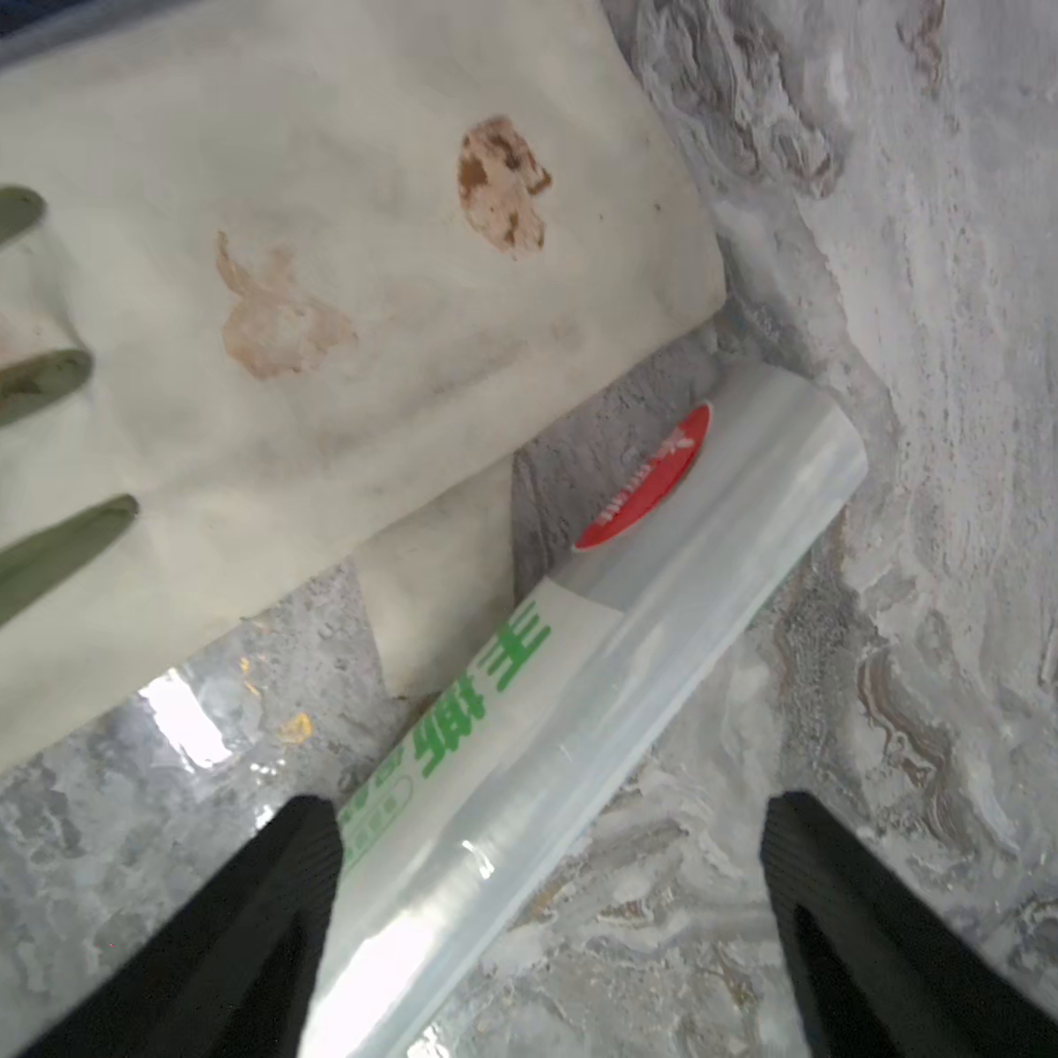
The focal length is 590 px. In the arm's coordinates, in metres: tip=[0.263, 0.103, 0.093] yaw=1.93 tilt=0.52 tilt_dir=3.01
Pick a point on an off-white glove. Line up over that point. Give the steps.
Off-white glove: at (268, 274)
Going straight down, the gripper lands at: (507, 731)
Error right in the picture ≈ -0.056 m
Error up in the picture ≈ 0.106 m
Picture right, in the arm's axes = (cos(yaw), sin(yaw)) = (cos(1.93), sin(1.93)) = (-0.352, 0.936)
Picture up, in the arm's axes = (-sin(yaw), cos(yaw)) = (-0.936, -0.352)
Move = error right × picture right + error up × picture up = -0.056 × (-0.352, 0.936) + 0.106 × (-0.936, -0.352) = (-0.080, -0.090) m
Goal = tip + move = (0.263, 0.103) + (-0.080, -0.090) = (0.183, 0.013) m
Length of the move = √((-0.080)² + (-0.090)²) = 0.120 m
Lined up to begin with (within 0.02 m)? 0.120 ≥ 0.02, so no
